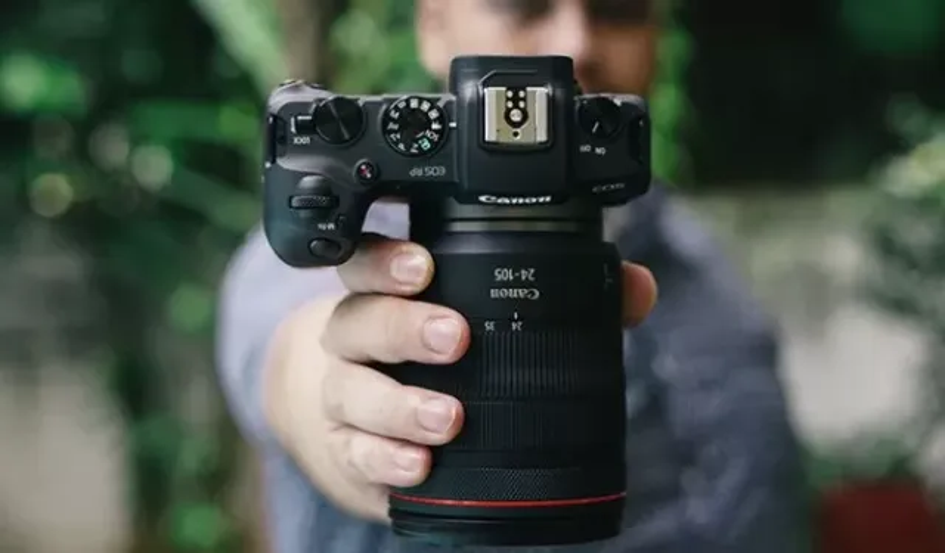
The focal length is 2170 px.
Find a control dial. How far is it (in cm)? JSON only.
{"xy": [414, 126], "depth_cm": 71.9}
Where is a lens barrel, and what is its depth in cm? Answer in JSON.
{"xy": [521, 378], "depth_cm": 72.8}
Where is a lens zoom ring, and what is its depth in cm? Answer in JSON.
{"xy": [526, 366], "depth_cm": 72.9}
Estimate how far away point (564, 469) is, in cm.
73.0
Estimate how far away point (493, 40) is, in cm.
97.6
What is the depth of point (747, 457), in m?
0.93
